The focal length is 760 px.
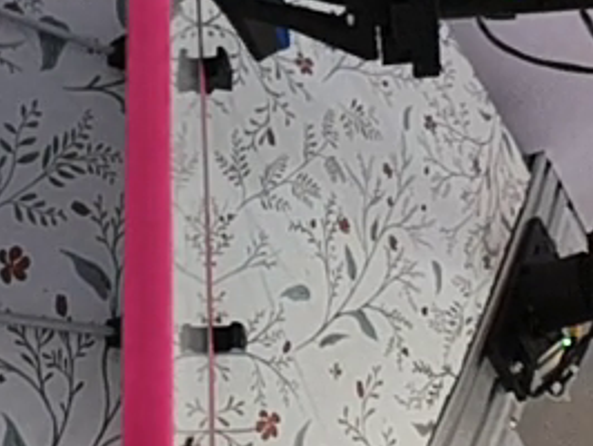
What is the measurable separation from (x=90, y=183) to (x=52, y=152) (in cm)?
2.5

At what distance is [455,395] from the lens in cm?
55.5

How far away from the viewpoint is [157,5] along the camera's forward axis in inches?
4.27

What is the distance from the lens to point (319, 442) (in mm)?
435

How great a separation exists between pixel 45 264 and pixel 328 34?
0.561 feet

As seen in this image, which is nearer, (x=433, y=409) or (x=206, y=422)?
(x=206, y=422)

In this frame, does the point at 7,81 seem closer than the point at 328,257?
Yes

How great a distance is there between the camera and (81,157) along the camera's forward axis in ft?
1.179

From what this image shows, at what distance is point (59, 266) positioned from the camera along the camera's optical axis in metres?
0.333

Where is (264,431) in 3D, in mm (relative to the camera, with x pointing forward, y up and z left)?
(403, -113, 15)

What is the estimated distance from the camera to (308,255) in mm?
471

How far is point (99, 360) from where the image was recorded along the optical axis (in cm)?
33.8

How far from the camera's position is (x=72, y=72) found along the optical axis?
0.368m

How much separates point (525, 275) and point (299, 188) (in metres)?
0.289

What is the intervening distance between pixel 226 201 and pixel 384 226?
0.510ft

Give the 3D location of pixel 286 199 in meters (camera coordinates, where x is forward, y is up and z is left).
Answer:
(0.468, 0.014, 0.006)

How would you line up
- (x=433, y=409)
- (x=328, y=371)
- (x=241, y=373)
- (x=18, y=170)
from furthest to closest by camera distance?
(x=433, y=409)
(x=328, y=371)
(x=241, y=373)
(x=18, y=170)

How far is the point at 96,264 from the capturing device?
1.147 feet

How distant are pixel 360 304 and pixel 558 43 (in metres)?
0.431

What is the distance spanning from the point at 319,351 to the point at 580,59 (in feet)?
1.602

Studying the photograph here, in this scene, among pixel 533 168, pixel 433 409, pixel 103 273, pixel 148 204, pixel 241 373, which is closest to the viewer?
pixel 148 204

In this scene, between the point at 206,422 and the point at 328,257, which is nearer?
the point at 206,422

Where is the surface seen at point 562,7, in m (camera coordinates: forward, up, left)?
(0.346, 0.099, -0.132)
